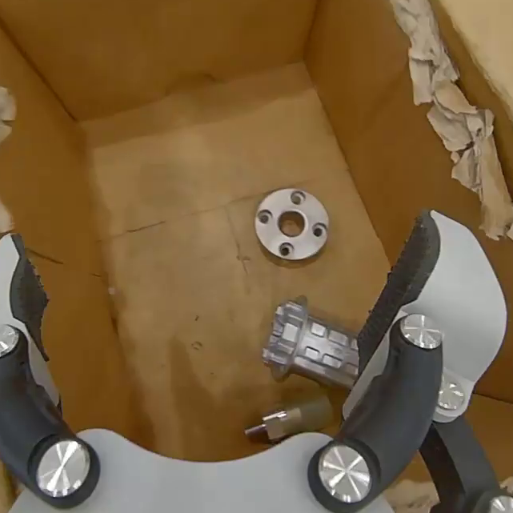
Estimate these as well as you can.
If this photo were rotated 90 degrees counterclockwise, would the cardboard box at pixel (169, 39) end up nearer the top or bottom?
bottom
If this photo were rotated 360 degrees, which side would the cardboard box at pixel (169, 39) be on, right or left?
left
